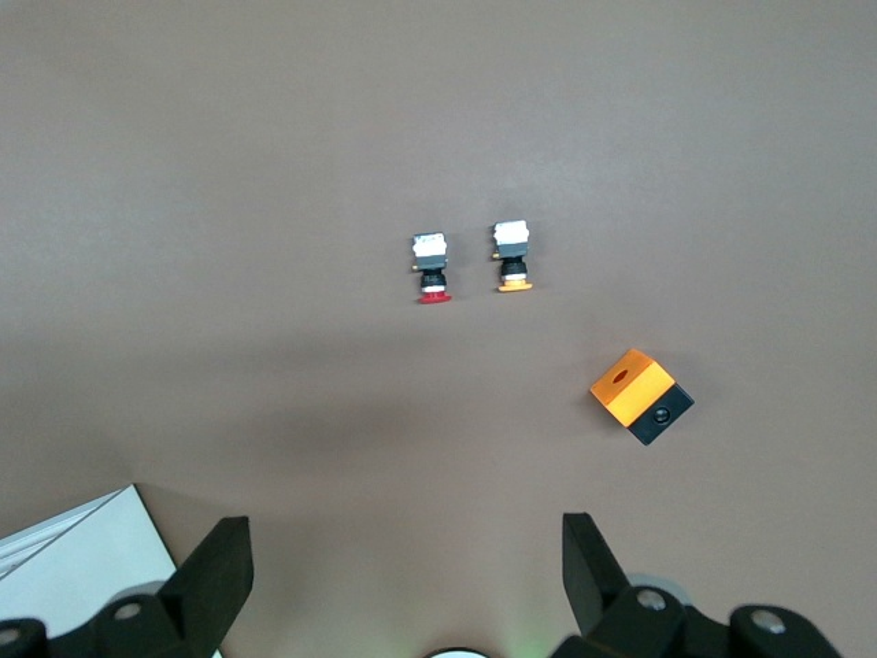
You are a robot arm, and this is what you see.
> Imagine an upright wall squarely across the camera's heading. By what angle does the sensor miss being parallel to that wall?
about 80°
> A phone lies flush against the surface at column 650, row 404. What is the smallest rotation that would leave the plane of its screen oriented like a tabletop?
about 1°
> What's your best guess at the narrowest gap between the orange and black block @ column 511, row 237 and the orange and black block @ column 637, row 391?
about 13.2 cm
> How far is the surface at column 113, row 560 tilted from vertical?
about 1°
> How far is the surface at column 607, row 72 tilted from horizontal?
about 0°
